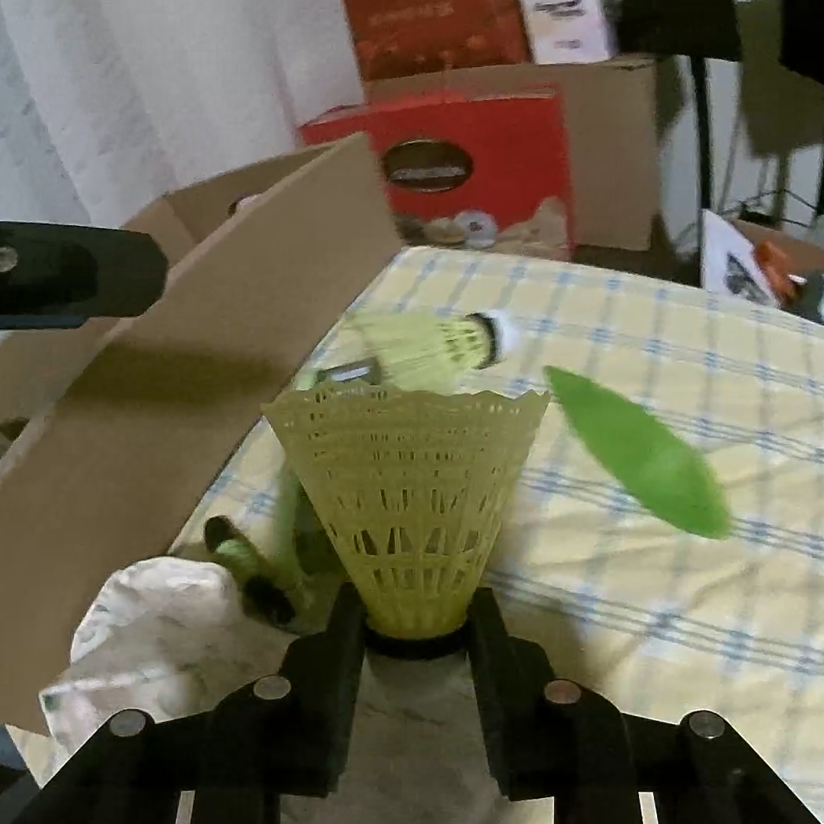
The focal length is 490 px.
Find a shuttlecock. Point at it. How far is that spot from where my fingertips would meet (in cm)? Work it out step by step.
Where the fingertips would meet: at (419, 604), depth ≈ 12.9 cm
Shuttlecock: at (407, 477), depth ≈ 10.4 cm
Forward = object depth − fingertip depth = 10.4 − 12.9 = -2.5 cm
Right of the fingertips ≈ -0.3 cm
Down from the fingertips ≈ -3.5 cm
Distance = √(forward² + right² + down²) = √((-2.5)² + (-0.3)² + (-3.5)²) = 4.3 cm
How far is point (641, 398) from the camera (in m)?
0.199
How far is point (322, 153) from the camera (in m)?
0.260
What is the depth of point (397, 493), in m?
0.104
